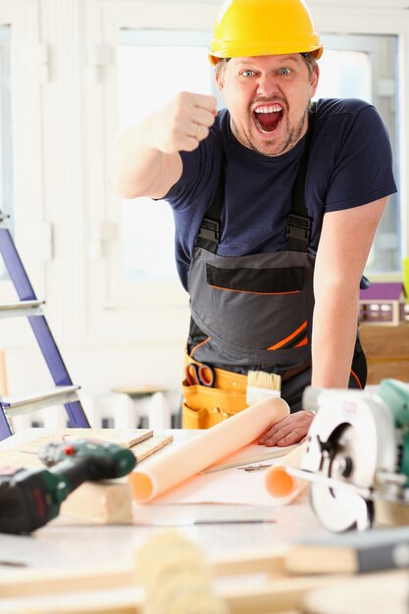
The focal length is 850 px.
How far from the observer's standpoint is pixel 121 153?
1.62m

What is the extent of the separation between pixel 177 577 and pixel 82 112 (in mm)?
2900

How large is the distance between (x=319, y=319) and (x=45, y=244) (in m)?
1.73

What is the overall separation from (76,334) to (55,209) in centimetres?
50

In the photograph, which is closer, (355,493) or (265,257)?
(355,493)

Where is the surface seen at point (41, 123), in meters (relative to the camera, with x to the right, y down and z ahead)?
(-0.63, -0.72, 3.31)

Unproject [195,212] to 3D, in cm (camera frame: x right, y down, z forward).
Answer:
(-2, -22, 198)

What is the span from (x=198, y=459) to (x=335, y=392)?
14.8 inches

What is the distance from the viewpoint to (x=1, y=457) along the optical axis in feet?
4.66

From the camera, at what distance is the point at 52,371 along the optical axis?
8.53ft

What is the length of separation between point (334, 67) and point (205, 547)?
9.67 ft

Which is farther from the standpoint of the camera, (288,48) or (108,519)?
(288,48)

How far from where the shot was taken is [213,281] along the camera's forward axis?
206 cm

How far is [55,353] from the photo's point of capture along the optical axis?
259cm

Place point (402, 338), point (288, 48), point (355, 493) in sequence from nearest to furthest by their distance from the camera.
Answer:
point (355, 493)
point (288, 48)
point (402, 338)

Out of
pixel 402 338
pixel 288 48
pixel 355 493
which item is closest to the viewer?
pixel 355 493

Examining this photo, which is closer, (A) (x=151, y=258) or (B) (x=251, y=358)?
(B) (x=251, y=358)

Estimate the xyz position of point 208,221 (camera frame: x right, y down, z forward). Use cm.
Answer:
(1, -20, 199)

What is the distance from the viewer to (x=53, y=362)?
259cm

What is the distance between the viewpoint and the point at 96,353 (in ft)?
11.1

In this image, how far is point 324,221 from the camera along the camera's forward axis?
191 cm

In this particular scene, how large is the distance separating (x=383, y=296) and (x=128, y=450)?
7.40ft

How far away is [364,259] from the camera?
1.88m
